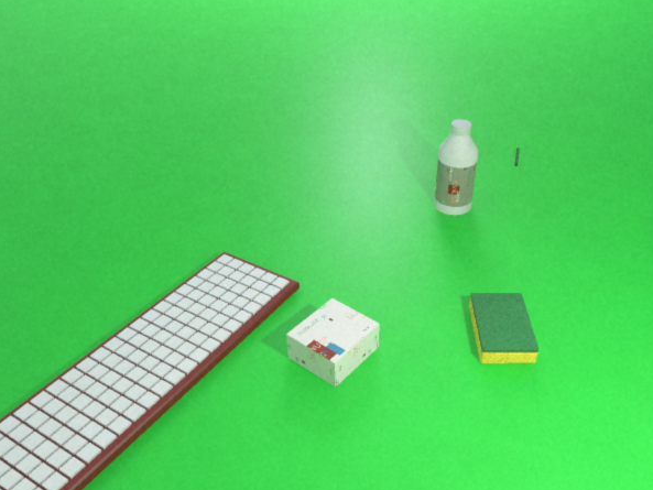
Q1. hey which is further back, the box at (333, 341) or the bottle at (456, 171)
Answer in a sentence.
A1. The bottle sits farther back.

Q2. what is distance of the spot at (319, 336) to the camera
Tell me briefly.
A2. Approximately 0.718 metres.

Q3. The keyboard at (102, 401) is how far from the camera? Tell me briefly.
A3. 0.685 metres or so.

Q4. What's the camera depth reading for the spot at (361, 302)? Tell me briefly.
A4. Approximately 0.823 metres.

